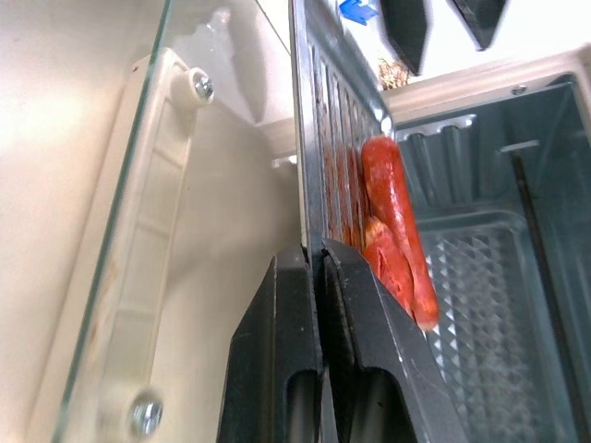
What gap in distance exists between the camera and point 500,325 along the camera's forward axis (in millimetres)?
296

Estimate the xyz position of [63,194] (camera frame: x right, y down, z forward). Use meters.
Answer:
(-0.085, -0.010, 0.135)

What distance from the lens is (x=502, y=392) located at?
276 mm

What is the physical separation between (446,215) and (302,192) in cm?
28.4

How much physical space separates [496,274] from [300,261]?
290 millimetres

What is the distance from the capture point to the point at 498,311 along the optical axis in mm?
300

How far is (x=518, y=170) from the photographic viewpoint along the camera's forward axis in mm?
278

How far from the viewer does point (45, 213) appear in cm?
12.8

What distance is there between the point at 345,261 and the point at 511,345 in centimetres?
28.0

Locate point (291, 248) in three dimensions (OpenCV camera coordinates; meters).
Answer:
(0.000, 0.007, 0.088)

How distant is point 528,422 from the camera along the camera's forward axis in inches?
10.45

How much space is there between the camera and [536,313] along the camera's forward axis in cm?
28.5

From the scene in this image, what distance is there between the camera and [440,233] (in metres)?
0.341

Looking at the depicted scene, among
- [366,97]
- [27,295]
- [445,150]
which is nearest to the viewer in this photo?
[27,295]

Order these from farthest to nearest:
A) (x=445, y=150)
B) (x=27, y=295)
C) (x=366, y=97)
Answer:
(x=445, y=150), (x=366, y=97), (x=27, y=295)

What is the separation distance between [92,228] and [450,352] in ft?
0.936

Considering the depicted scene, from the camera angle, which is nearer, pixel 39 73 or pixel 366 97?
pixel 39 73

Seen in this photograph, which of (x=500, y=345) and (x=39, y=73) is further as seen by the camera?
(x=500, y=345)

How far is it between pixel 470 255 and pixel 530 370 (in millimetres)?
100

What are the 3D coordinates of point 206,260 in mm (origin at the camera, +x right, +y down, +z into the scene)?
(-46, 22, 197)

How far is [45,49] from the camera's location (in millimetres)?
141

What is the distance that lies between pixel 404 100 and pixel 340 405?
22.9 cm

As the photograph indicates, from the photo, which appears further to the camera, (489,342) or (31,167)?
(489,342)
